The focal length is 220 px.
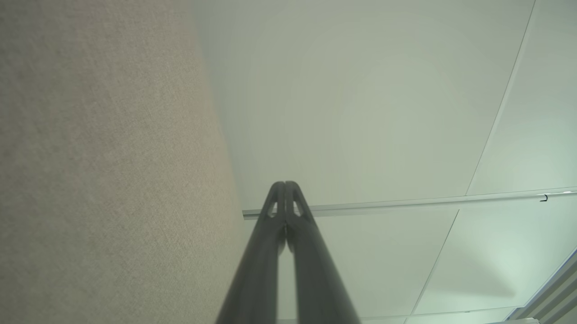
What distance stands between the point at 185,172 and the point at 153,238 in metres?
0.091

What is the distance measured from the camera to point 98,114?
0.152 meters

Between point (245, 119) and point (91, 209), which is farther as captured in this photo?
point (245, 119)

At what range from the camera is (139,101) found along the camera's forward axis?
195 mm

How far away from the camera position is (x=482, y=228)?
2.385 feet

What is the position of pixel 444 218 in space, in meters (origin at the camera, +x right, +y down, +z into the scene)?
(0.513, 0.156, 0.716)

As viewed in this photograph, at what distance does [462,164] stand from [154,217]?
2.434 feet

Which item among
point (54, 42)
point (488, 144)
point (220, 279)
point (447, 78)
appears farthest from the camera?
point (488, 144)

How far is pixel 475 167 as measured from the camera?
24.15 inches

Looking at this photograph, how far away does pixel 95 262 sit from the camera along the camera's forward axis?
0.147m

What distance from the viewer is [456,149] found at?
591 mm

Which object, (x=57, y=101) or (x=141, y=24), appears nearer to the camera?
(x=57, y=101)

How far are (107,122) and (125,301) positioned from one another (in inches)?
5.55

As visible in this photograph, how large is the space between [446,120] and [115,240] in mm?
683

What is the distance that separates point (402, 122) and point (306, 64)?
282 millimetres

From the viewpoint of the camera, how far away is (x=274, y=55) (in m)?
0.509

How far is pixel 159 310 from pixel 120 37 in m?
0.247

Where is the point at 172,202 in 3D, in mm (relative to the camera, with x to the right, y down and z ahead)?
(-127, 34, 238)

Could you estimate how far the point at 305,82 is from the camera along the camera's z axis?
534 mm

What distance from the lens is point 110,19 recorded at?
16.5cm

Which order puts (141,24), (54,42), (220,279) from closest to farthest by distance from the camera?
(54,42)
(141,24)
(220,279)

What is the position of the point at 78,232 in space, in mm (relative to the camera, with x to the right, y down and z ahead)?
(-136, 39, 136)

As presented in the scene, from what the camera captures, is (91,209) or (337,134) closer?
(91,209)
